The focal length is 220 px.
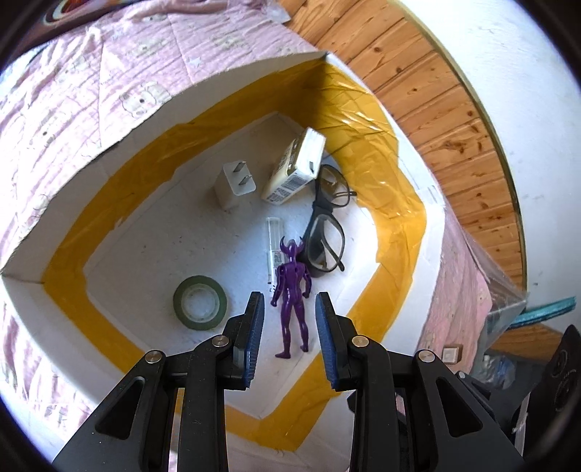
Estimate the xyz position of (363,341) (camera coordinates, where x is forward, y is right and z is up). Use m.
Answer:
(0.076, 0.029, -0.038)

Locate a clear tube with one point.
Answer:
(273, 236)

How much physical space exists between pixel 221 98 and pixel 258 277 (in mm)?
162

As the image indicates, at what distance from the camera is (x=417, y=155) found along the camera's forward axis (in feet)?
0.666

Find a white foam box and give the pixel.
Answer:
(91, 188)

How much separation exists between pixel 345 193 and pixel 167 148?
0.723ft

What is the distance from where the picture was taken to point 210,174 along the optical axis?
209 millimetres

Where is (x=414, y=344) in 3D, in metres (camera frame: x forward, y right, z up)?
(0.137, 0.096, -0.078)

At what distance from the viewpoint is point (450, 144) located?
411 mm

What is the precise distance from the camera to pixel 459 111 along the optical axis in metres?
0.332

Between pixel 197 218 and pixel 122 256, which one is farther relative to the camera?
pixel 197 218

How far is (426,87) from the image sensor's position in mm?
337

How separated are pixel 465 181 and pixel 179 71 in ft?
2.244

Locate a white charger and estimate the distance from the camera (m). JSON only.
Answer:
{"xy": [234, 183], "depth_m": 0.178}

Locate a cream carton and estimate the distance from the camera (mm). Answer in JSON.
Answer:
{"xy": [293, 167], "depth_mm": 172}

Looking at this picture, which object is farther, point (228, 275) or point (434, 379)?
point (228, 275)

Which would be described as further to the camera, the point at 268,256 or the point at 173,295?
the point at 268,256

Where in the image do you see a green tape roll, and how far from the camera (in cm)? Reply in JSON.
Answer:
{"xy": [199, 303], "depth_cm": 17.9}

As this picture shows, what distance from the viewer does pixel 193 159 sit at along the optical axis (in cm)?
18.3

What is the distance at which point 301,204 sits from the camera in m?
0.258

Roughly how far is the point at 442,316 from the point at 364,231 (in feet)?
1.070

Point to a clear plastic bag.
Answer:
[505, 301]

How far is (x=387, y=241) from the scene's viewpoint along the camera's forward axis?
27.2 cm
